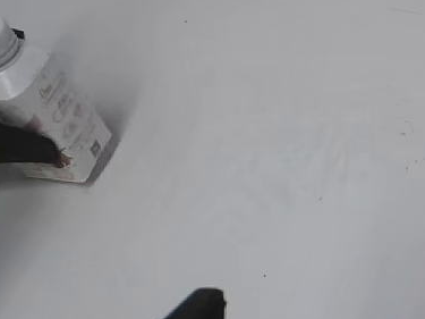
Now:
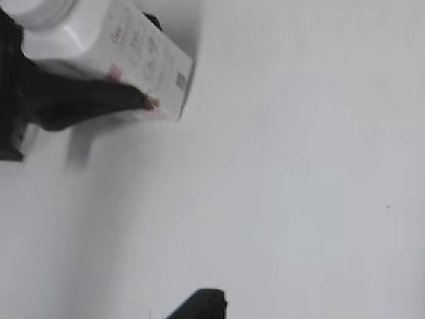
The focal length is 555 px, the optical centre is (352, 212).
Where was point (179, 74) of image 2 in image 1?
[96, 142]
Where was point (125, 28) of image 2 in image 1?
[55, 88]
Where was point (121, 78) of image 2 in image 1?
[40, 130]
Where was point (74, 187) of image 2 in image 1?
out of view
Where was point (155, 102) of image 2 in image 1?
[67, 161]
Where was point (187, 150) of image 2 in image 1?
[85, 209]
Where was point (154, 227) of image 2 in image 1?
[33, 275]
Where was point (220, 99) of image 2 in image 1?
[128, 170]
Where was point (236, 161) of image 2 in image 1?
[132, 222]
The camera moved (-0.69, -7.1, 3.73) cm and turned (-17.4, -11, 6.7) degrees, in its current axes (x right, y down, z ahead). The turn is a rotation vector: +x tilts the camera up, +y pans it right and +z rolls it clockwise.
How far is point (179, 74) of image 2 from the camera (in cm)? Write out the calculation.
Match in image 1: (96, 142)
Lens distortion: small
Without the rotation = (96, 142) rotated by (17.4, 11, -6.7) degrees = (186, -4)
Disparity in y = -4 − 74 = -78 px
Pixels from centre = -4 − 212 = -216 px
Depth = (focal length × move down − pixels from centre × move ahead) / disparity = (555 × (-7.1) − (-216) × 3.73) / (-78) = (-3940.5 − (-805.68)) / (-78) = -3134.82 / (-78) = 40.2 cm
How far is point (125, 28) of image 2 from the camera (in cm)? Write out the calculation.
Match in image 1: (55, 88)
Lens distortion: small
Without the rotation = (55, 88) rotated by (17.4, 11, -6.7) degrees = (135, -56)
Disparity in y = -56 − 28 = -84 px
Pixels from centre = -56 − 212 = -268 px
Depth = (focal length × move down − pixels from centre × move ahead) / disparity = (555 × (-7.1) − (-268) × 3.73) / (-84) = (-3940.5 − (-999.64)) / (-84) = -2940.86 / (-84) = 35.0 cm
